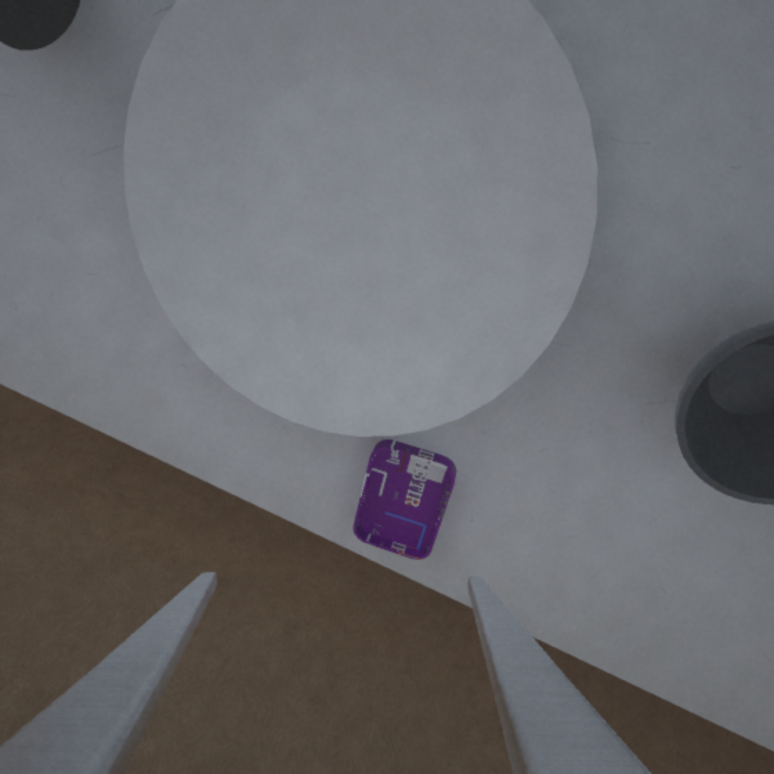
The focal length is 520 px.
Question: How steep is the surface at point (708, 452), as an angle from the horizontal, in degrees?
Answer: 66

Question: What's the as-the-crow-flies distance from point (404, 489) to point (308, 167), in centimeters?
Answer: 21.0

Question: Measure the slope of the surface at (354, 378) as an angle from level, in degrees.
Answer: 23

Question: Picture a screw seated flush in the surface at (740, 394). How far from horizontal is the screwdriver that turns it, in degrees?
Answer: 90

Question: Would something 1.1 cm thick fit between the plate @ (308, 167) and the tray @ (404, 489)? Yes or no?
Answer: yes

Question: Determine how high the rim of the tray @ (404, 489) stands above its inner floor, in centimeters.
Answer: 0.8

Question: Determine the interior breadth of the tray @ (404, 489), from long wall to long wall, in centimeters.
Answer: 5.3

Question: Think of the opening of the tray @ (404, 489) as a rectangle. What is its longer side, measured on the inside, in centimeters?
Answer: 7.9

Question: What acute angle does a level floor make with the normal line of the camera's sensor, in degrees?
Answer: 62

